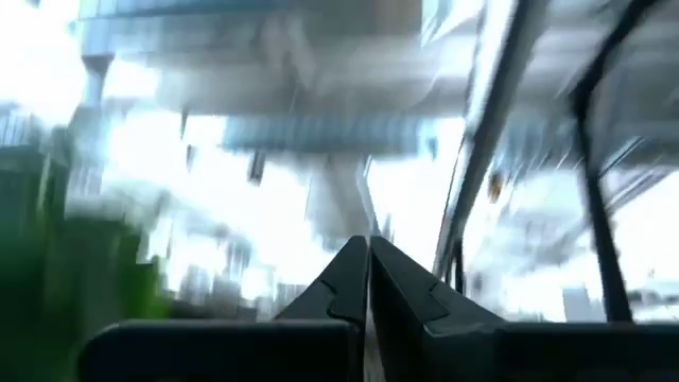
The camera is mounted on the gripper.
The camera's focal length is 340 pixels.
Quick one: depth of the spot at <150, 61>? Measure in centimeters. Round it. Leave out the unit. 170
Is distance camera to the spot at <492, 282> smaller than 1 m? No.
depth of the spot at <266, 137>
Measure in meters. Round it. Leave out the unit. 2.07
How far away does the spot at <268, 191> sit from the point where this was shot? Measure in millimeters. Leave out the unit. 2423
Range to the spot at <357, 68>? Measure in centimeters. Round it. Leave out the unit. 167
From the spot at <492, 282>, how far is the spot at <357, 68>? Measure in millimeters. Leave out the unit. 1967
